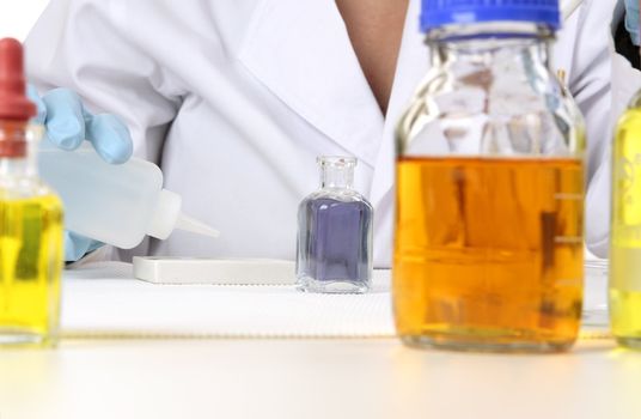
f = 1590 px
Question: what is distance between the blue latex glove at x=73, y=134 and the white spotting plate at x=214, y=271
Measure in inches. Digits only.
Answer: 4.6

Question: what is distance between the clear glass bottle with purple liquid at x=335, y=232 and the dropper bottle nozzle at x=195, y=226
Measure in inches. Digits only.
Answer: 5.1

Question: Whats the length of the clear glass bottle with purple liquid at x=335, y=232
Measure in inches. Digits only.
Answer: 3.1

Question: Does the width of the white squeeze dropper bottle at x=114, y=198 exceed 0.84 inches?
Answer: yes

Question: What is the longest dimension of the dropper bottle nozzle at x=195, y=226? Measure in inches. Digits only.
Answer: 1.1

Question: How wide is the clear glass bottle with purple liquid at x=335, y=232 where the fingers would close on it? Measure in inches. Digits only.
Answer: 1.7

